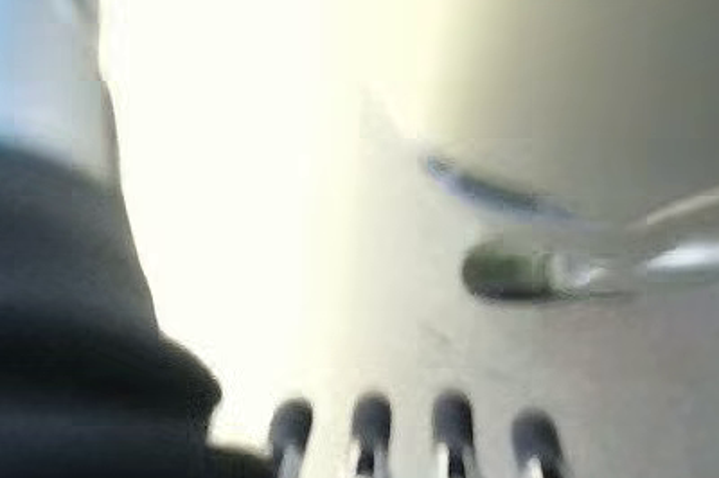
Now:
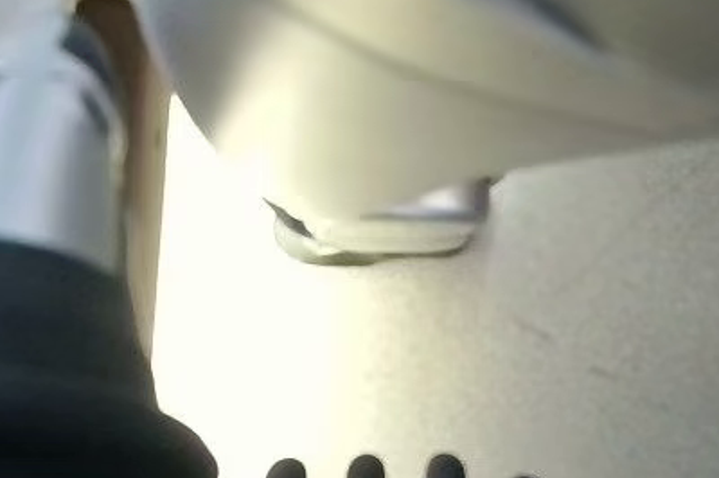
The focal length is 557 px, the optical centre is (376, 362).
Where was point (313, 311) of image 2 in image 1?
[247, 396]
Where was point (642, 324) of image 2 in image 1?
[558, 423]
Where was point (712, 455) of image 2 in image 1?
out of view
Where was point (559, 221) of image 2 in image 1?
[471, 325]
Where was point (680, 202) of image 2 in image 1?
[592, 308]
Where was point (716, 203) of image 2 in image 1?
[630, 310]
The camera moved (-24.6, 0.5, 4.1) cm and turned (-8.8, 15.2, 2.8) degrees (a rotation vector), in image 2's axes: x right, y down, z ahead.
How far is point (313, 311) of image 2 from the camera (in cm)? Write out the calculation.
Same point in image 1: (247, 396)
Lens distortion: small
Corrected for the turn = (247, 396) rotated by (8.8, -15.2, -2.8) degrees = (76, 320)
Disparity in x = 76 - 313 = -237 px
Pixels from centre = 76 - 376 = -300 px
Depth = (focal length * move right - pixels from centre * move ahead) / disparity = (557 * (-24.6) - (-300) * 4.1) / (-237) = (-13702.2 - (-1230)) / (-237) = -12472.2 / (-237) = 52.6 cm
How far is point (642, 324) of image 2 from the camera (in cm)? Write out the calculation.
Same point in image 1: (558, 423)
Lens distortion: small
Corrected for the turn = (558, 423) rotated by (8.8, -15.2, -2.8) degrees = (404, 331)
Disparity in x = 404 - 642 = -238 px
Pixels from centre = 404 - 376 = 28 px
Depth = (focal length * move right - pixels from centre * move ahead) / disparity = (557 * (-24.6) - 28 * 4.1) / (-238) = (-13702.2 - 114.8) / (-238) = -13817 / (-238) = 58.1 cm
